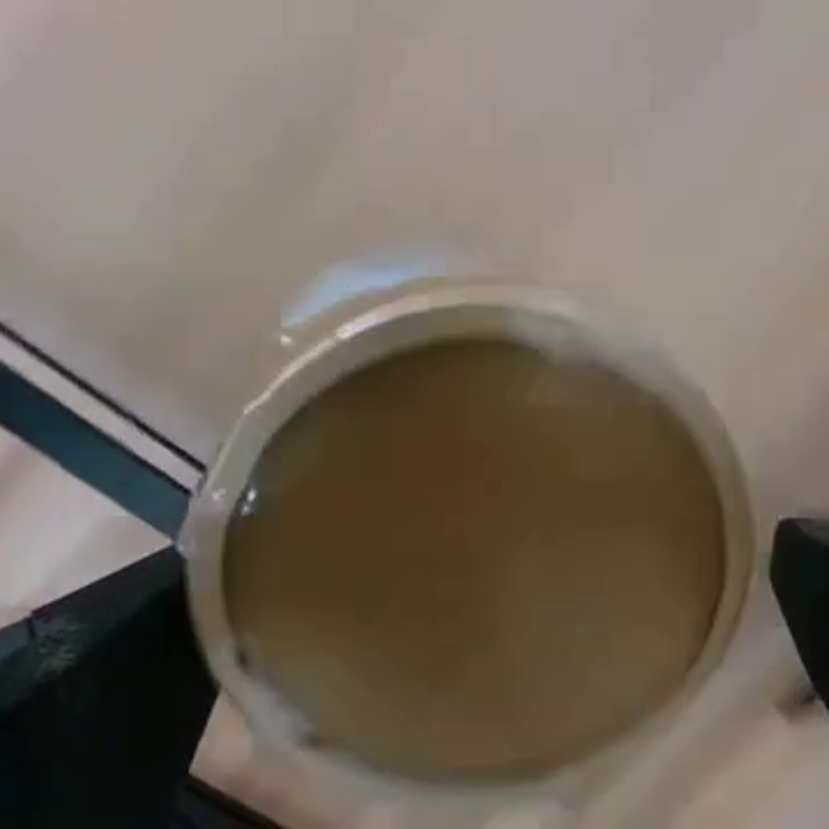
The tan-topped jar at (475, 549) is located 1.8 cm from the end effector's fingertips.
